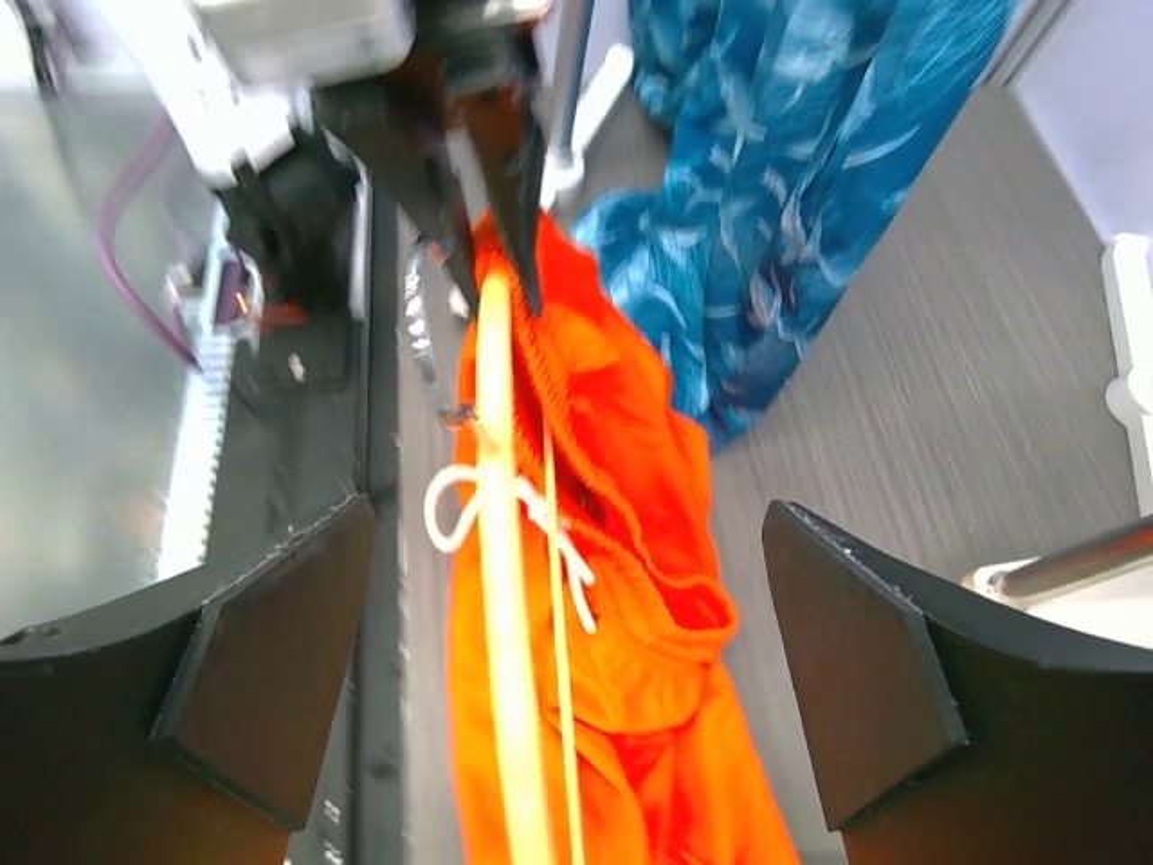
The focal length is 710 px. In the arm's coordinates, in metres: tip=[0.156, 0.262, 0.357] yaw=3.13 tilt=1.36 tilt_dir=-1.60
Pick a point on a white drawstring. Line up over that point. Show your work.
White drawstring: pixel (582, 572)
Spot straight below the gripper: (507, 709)
Offset right in the image ~ 0.038 m
Offset up in the image ~ 0.068 m
Image right, in the arm's axes = (cos(yaw), sin(yaw)) = (cos(3.13), sin(3.13)) = (-1.000, 0.012)
Image up, in the arm's axes = (-sin(yaw), cos(yaw)) = (-0.012, -1.000)
Move = offset right * image right + offset up * image up = 0.038 * (-1.000, 0.012) + 0.068 * (-0.012, -1.000) = (-0.039, -0.068) m
Target = tip + move = (0.156, 0.262) + (-0.039, -0.068) = (0.117, 0.194) m
Length of the move = sqrt((-0.039)**2 + (-0.068)**2) = 0.078 m
Lined up already (within 0.02 m)? 0.078 >= 0.02, so no
